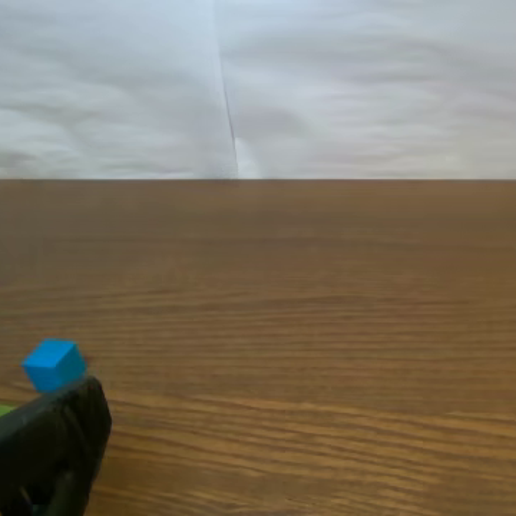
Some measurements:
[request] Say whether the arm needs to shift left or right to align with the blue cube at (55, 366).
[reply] Pretty sure it's left.
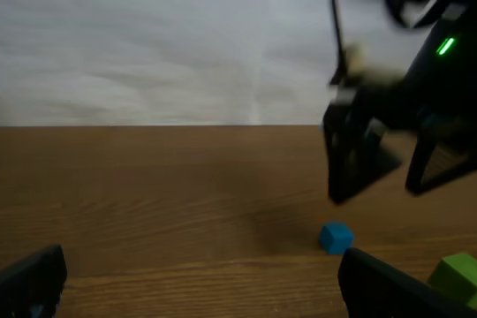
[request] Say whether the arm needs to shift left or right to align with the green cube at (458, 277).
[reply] Pretty sure it's right.
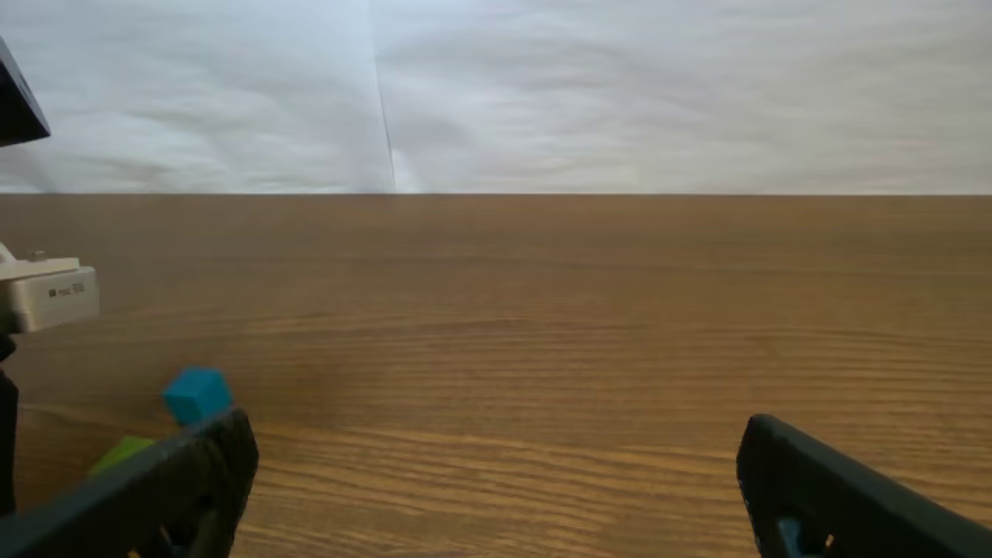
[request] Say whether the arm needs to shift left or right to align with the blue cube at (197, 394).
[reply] Pretty sure it's left.
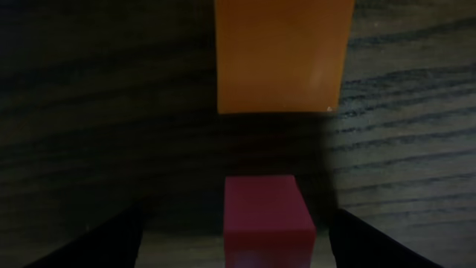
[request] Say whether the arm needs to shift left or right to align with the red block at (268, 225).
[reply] Pretty sure it's right.
